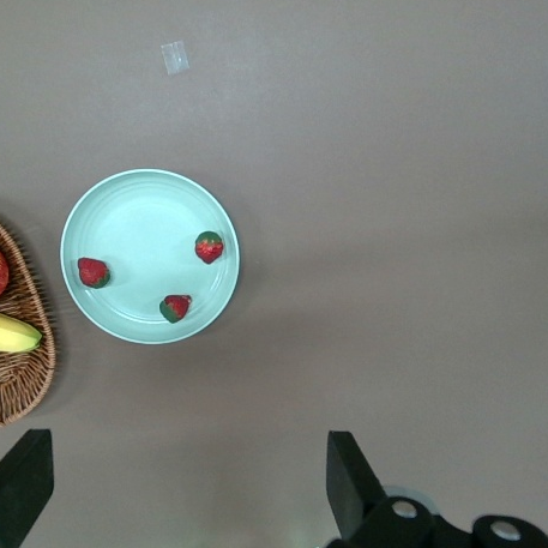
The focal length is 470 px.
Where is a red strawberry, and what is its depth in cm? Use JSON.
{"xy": [175, 305], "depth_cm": 52.6}
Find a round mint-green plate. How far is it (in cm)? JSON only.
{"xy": [138, 221], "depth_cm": 52.9}
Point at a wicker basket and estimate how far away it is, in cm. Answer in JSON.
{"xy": [13, 385], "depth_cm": 56.1}
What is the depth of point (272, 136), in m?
0.51
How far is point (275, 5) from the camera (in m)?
0.48
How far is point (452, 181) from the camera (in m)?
0.52
